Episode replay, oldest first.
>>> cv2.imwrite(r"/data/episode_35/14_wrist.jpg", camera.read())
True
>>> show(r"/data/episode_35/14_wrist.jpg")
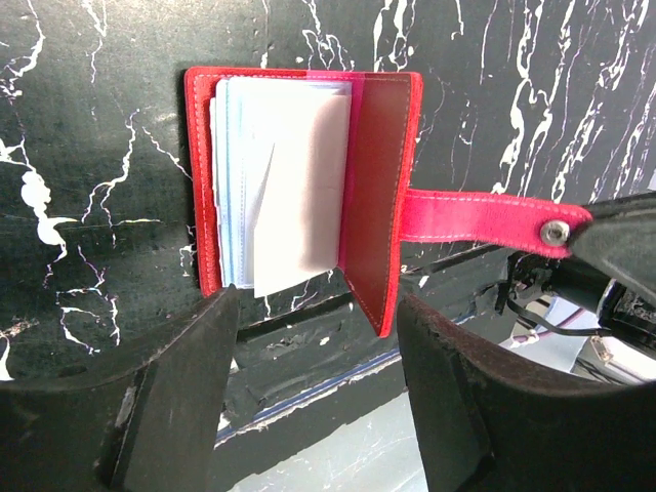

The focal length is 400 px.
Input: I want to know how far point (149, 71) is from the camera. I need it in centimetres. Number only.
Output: 14.9
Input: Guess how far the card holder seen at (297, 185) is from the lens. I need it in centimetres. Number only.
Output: 18.7
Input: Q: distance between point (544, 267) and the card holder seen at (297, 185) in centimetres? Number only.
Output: 34.4
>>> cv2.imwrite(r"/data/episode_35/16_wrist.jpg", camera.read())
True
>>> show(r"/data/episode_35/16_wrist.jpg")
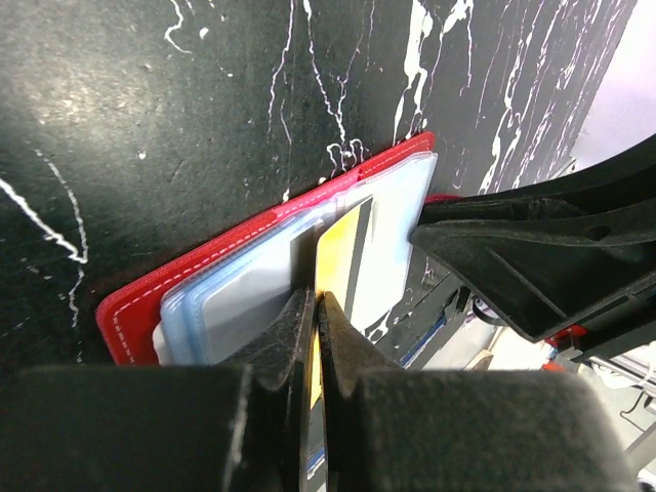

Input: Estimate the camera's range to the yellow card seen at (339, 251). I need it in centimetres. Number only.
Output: 15.7
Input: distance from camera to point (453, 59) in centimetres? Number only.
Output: 18.0
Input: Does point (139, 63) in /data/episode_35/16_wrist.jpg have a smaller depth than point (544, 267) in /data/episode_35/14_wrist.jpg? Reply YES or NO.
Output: YES
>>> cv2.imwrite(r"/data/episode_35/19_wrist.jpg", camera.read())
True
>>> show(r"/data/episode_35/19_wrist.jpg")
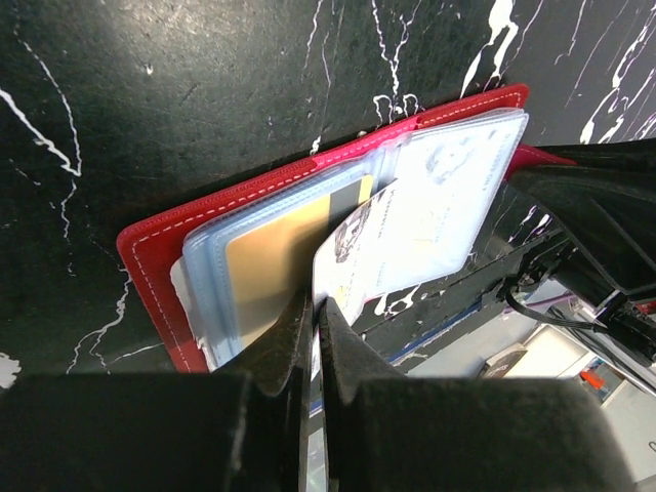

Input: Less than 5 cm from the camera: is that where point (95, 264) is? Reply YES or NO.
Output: NO
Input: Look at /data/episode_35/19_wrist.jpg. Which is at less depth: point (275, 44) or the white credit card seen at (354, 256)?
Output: point (275, 44)
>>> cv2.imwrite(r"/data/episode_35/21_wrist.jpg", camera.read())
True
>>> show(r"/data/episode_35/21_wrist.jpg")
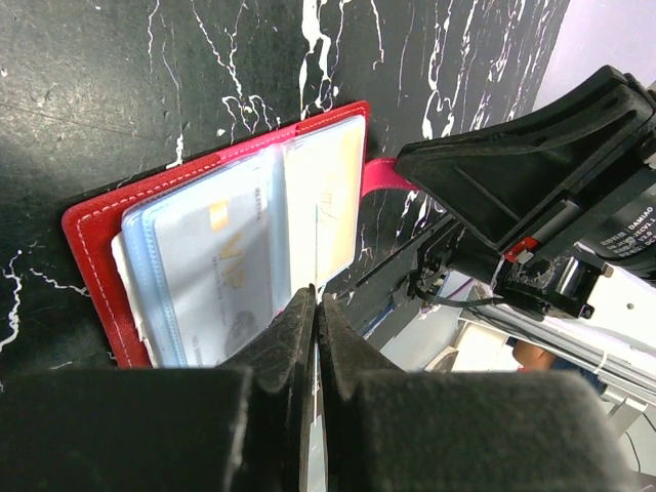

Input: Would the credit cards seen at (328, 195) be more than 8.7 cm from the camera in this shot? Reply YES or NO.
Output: YES
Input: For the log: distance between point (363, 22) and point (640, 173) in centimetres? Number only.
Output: 14.7
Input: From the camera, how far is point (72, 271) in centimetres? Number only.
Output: 12.4
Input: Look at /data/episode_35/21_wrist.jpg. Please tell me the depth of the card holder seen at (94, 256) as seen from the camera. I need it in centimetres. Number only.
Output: 12.1
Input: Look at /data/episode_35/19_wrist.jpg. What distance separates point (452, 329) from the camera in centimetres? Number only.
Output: 36.8
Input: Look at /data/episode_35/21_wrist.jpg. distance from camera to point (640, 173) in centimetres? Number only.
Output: 18.2
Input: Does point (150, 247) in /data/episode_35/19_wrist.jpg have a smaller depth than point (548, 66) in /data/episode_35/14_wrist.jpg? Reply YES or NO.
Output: YES
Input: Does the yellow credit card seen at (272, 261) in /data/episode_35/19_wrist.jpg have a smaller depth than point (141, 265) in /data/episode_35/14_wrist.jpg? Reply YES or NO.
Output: YES
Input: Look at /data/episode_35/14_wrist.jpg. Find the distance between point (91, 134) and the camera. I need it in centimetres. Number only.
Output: 14.6
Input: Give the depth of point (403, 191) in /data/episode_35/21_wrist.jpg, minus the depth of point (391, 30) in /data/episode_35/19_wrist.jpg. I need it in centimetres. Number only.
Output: 20.6
